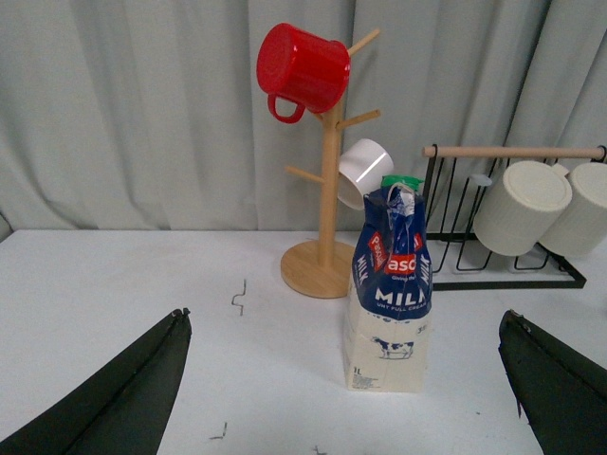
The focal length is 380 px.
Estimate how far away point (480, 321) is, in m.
0.458
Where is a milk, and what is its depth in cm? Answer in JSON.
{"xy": [390, 303], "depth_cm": 29.5}
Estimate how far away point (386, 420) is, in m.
0.349
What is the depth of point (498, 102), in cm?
50.4
